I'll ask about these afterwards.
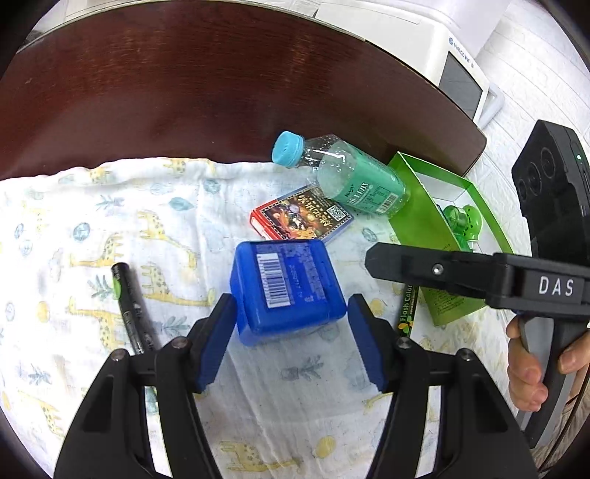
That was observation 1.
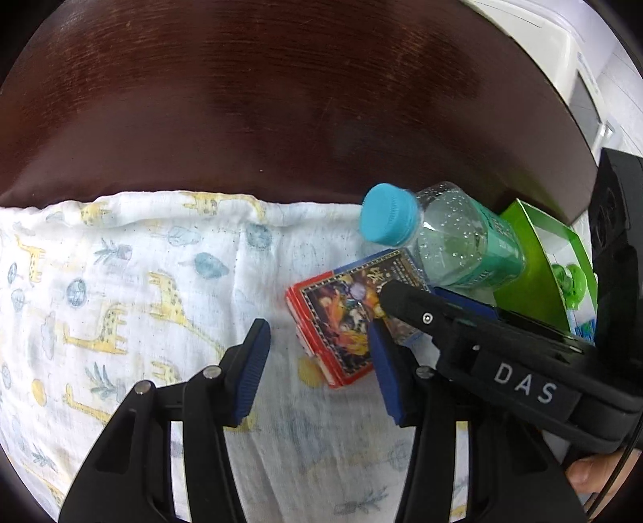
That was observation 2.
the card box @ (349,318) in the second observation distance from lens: 13 cm
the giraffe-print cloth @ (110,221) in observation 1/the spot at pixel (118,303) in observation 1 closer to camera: the spot at pixel (118,303) in observation 1
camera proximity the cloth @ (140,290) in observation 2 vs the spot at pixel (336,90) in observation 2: the spot at pixel (336,90) in observation 2
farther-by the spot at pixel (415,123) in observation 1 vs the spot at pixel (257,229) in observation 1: 3 cm
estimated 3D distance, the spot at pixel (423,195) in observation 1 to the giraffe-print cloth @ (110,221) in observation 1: 30 cm
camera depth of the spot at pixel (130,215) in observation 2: 11 cm
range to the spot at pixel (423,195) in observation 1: 21 cm
